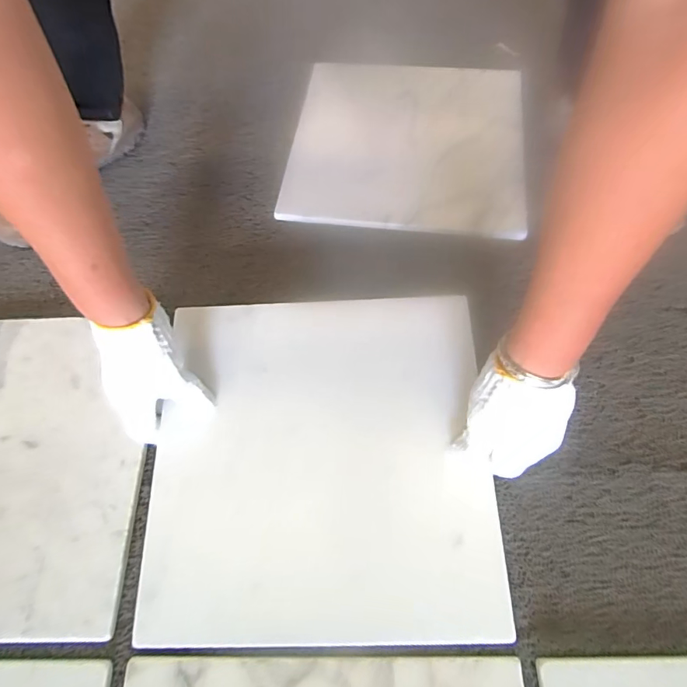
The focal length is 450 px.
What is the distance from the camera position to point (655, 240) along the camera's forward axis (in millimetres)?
237

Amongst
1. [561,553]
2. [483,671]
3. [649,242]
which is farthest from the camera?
[561,553]

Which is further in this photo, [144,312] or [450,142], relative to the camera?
[450,142]

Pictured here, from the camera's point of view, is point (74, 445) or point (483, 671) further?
point (74, 445)

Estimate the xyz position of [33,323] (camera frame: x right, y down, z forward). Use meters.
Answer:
(-0.345, -0.022, 0.503)

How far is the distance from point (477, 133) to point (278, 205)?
10.56 inches

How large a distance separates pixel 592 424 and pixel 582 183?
0.875ft

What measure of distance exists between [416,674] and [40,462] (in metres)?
0.381

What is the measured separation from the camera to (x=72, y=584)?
0.378 meters

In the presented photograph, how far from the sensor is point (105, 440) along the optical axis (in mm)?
439

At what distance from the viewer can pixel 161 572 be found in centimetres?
37.5

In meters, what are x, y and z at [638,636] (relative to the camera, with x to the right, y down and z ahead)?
(0.228, 0.226, 0.349)

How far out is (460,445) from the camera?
0.397 metres

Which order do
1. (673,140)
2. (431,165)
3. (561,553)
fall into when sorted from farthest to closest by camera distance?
1. (431,165)
2. (561,553)
3. (673,140)

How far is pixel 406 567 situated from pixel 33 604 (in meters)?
0.308

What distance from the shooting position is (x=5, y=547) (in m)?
0.389

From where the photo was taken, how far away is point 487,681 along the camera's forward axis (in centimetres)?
33.6

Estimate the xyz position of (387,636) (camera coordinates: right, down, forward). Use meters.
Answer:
(0.035, 0.230, 0.356)

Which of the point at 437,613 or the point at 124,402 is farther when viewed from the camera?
the point at 124,402

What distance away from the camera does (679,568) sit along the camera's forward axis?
1.208ft

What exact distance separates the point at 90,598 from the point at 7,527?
0.103 m

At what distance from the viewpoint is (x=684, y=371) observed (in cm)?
44.4

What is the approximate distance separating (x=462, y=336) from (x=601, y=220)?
8.34 inches
